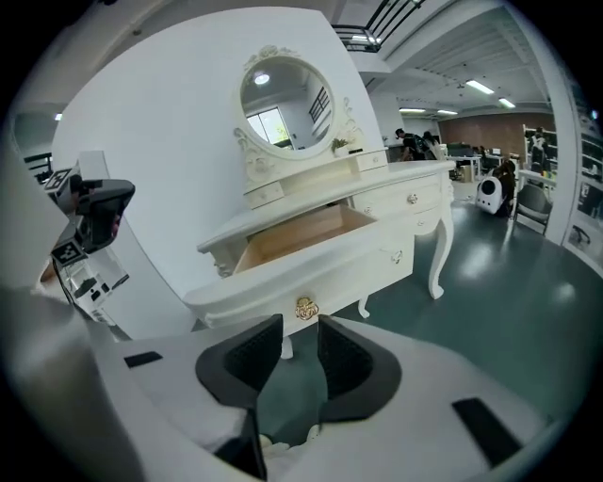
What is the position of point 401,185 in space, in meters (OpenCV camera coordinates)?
(0.307, -0.180, 0.370)

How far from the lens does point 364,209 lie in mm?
404

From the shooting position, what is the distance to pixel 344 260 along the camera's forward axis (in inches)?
7.27

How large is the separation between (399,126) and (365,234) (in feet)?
16.790

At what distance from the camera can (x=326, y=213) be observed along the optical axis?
451mm

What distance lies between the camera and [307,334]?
2.495ft

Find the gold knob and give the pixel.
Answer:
[306,308]

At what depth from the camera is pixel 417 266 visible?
84.8 cm

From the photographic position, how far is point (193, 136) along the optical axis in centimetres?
57.0

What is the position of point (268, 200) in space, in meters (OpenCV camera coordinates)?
(-0.156, -0.198, 0.613)

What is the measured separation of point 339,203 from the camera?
0.440 meters

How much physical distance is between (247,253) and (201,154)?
735 millimetres

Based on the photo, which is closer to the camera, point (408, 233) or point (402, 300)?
point (408, 233)

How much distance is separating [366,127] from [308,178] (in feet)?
1.521

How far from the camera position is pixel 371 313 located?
72.2cm

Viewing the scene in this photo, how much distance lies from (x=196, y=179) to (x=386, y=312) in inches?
52.89

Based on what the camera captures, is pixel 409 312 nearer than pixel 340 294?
No

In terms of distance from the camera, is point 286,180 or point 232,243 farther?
point 286,180
